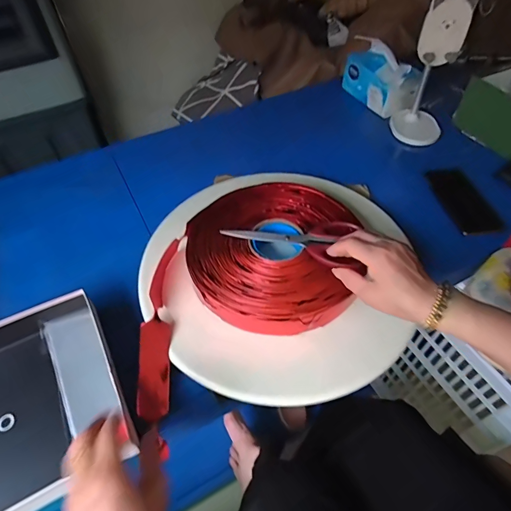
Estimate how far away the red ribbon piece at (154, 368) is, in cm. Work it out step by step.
Edges: (156, 313), (152, 423)
Physical size ≈ 13.6 cm
Apparent size = √((156 - 152)² + (423 - 313)²) = 110 px
Focal length ≈ 370 px
Depth = focal length × physical size / apparent size = 370 × 13.6 / 110 = 45.7 cm
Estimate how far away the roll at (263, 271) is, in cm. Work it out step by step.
Edges: (186, 266), (364, 266)
Physical size ≈ 26.4 cm
Apparent size = 364 - 186 = 178 px
Depth = focal length × physical size / apparent size = 370 × 26.4 / 178 = 54.9 cm
